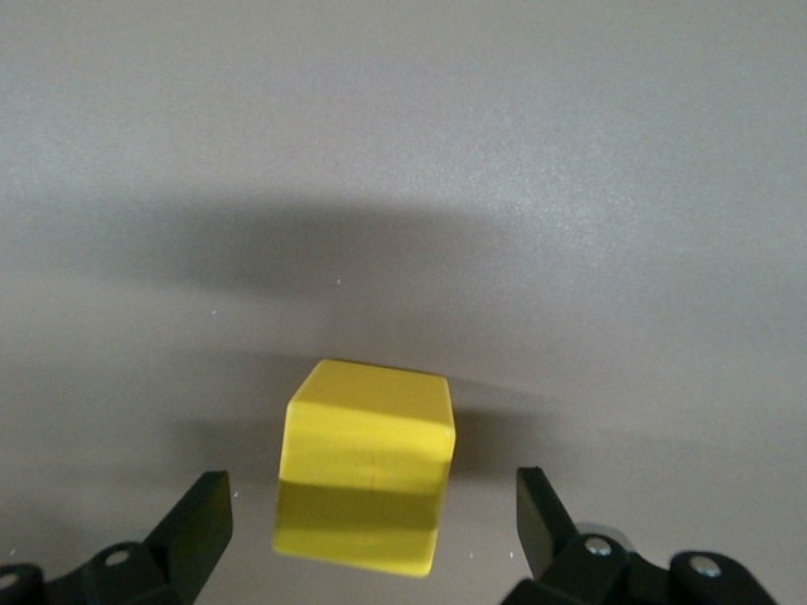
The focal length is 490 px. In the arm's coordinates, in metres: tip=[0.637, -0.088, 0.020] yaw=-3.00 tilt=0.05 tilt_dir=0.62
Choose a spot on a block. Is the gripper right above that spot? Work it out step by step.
Block: pixel (368, 434)
Where the gripper would land: (374, 482)
Offset right in the image ~ 0.000 m
Offset up in the image ~ 0.024 m
Image right, in the arm's axes = (cos(yaw), sin(yaw)) = (cos(-3.00), sin(-3.00)) = (-0.990, -0.141)
Image up, in the arm's axes = (-sin(yaw), cos(yaw)) = (0.141, -0.990)
Move = offset right * image right + offset up * image up = 0.000 * (-0.990, -0.141) + 0.024 * (0.141, -0.990) = (0.003, -0.024) m
Goal = tip + move = (0.637, -0.088) + (0.003, -0.024) = (0.640, -0.112) m
Distance to move = sqrt(0.003**2 + (-0.024)**2) = 0.024 m
Lined up (within 0.02 m)? 0.024 >= 0.02, so no
